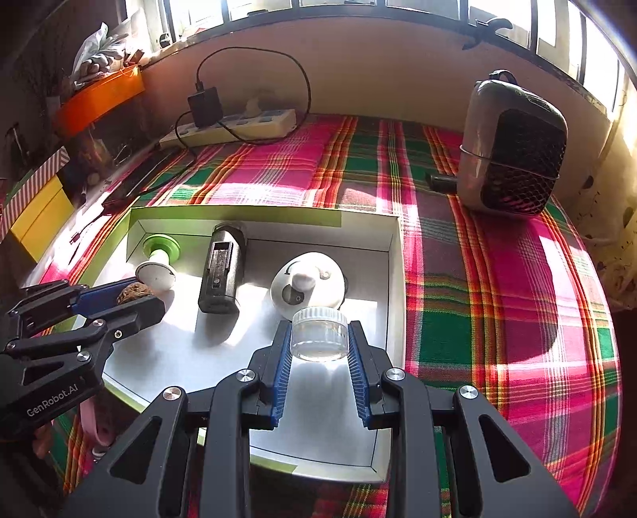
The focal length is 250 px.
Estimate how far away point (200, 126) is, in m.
0.34
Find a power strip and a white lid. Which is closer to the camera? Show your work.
Power strip: pixel (275, 123), depth: about 30.6 cm
White lid: pixel (315, 312), depth: about 11.0 cm
Comparison: 11.0 < 30.6
Closer: white lid
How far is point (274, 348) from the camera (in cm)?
9.5
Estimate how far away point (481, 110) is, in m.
0.13
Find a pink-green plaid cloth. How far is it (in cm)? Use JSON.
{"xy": [507, 310], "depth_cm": 13.8}
